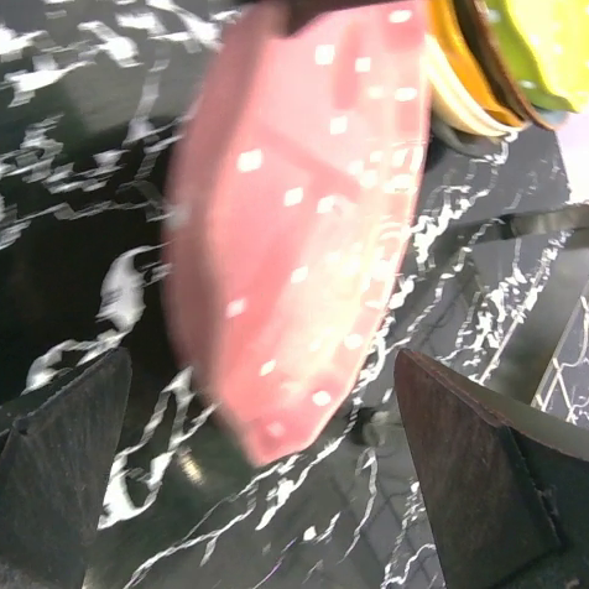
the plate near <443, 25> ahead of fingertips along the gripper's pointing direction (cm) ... 19.4
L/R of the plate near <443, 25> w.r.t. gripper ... right
